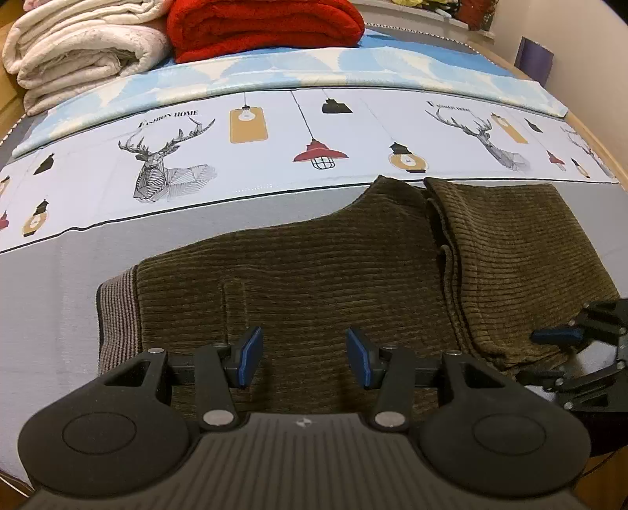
| the striped waistband seen at (117, 314) → the red blanket seen at (258, 23) length (centimeters) | 80.9 |
| foreground pick, the striped waistband seen at (117, 314) vs the bed cover seen at (274, 133) | striped waistband |
| distance from camera to pixel (207, 64) (centimeters) | 62.7 |
